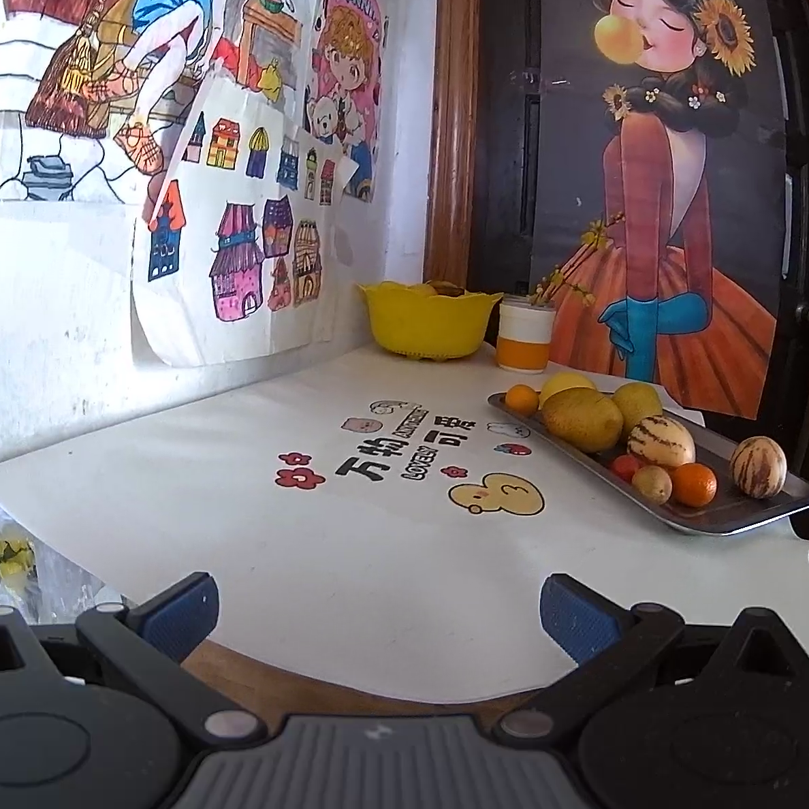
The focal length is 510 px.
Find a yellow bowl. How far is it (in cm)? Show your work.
Location: (415, 322)
Endpoints: (370, 317), (486, 326)
Apparent size = √((486 - 370)² + (326 - 317)²) = 116 px
Real size ≈ 16.4 cm
Depth = focal length × real size / apparent size = 510 × 16.4 / 116 = 72.1 cm
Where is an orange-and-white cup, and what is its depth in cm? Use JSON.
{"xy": [524, 331], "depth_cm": 66.5}
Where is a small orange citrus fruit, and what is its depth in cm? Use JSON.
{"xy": [694, 482], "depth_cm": 29.7}
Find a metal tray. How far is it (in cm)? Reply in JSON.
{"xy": [751, 513], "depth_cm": 26.8}
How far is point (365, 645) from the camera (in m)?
0.18
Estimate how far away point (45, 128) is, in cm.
20.5
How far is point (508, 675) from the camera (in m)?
0.17
